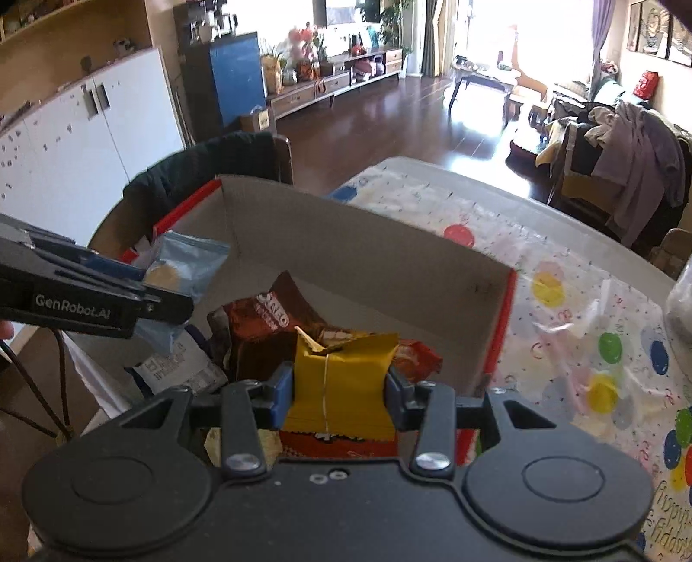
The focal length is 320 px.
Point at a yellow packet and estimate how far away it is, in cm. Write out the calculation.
Pixel: (341, 380)
Edge pixels: (338, 437), (343, 341)
Apparent span = sqrt((343 - 338)^2 + (437 - 341)^2) = 96 px
Real span: about 4.3 cm
Distance = focal length * real span / apparent span = 320 * 4.3 / 96 = 14.3 cm
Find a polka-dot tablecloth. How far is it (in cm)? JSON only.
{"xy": [575, 302], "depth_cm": 30.5}
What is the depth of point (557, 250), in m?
0.361
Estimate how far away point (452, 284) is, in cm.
23.6
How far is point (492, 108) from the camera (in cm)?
291.2
